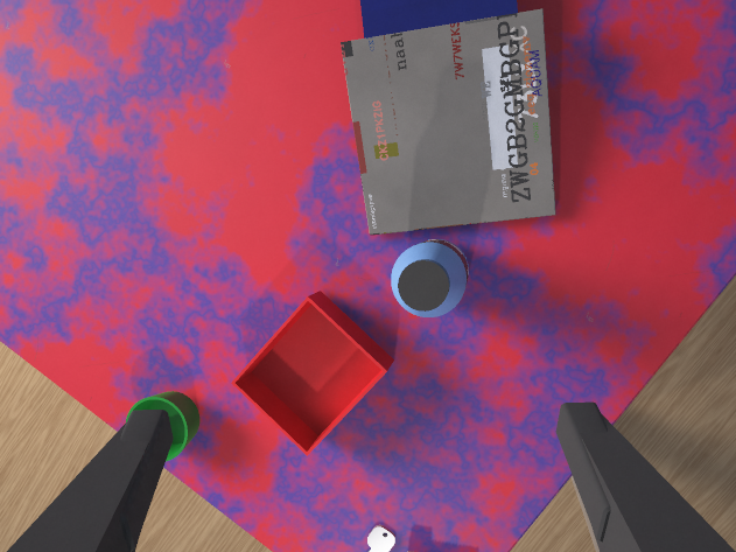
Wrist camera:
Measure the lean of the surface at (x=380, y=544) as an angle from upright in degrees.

roughly 90°

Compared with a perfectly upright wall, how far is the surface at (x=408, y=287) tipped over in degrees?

roughly 90°

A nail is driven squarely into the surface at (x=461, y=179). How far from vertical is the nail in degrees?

roughly 13°

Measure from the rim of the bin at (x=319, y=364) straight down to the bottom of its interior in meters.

roughly 0.035 metres

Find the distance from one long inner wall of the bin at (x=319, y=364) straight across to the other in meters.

roughly 0.074 metres

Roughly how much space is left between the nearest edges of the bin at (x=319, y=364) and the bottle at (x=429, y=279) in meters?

roughly 0.049 metres

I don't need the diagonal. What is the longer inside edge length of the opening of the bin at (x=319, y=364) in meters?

roughly 0.085 metres

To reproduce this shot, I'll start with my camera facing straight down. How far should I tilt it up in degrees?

roughly 12°

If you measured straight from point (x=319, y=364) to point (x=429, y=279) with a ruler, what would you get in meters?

roughly 0.163 metres

